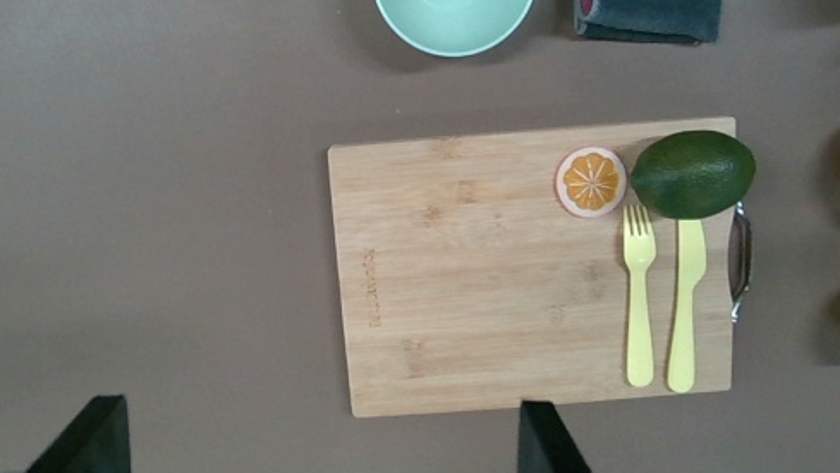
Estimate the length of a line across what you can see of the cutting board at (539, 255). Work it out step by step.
Actual size ≈ 23.2 cm
Endpoints: (530, 132), (550, 400)
Size in the image = sqrt((550 - 530)^2 + (400 - 132)^2) = 269 px
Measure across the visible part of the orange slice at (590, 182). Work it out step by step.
Actual size ≈ 5.6 cm
Endpoints: (590, 147), (590, 215)
Size in the image = 215 - 147 = 68 px
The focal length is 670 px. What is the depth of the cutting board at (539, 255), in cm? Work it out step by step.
Depth = focal length * actual size / size in the image = 670 * 23.2 / 269 = 57.8 cm
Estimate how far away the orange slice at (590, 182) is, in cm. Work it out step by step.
Depth = focal length * actual size / size in the image = 670 * 5.6 / 68 = 55.2 cm
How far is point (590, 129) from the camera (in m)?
0.530
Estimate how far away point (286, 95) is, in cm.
54.4
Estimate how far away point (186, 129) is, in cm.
55.0
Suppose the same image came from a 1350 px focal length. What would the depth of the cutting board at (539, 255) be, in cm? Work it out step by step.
Depth = focal length * actual size / size in the image = 1350 * 23.2 / 269 = 116.4 cm
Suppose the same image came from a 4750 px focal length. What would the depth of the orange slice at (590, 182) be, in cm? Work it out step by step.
Depth = focal length * actual size / size in the image = 4750 * 5.6 / 68 = 391.2 cm
